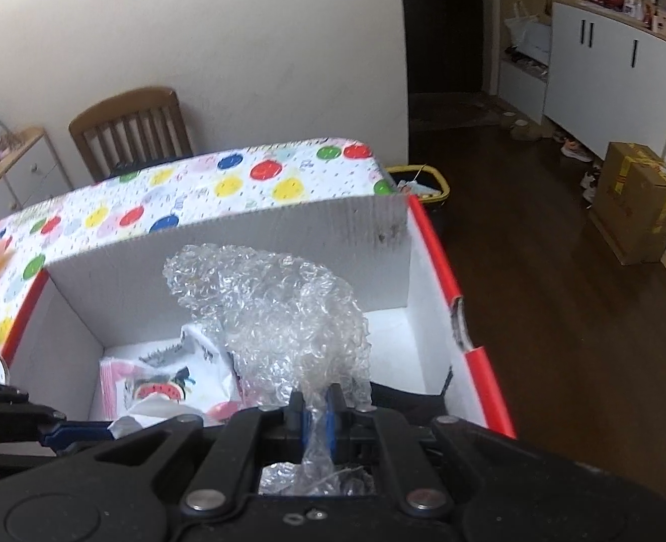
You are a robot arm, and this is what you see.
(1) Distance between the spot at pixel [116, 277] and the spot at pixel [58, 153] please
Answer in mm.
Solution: approximately 1278 mm
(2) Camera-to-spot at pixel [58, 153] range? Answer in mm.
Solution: approximately 1070 mm
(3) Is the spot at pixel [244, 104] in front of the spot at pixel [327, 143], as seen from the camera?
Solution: no
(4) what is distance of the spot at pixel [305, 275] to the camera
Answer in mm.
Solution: approximately 177 mm
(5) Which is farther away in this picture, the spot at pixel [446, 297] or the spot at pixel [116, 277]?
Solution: the spot at pixel [116, 277]
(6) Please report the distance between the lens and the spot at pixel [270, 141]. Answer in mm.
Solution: approximately 1224 mm
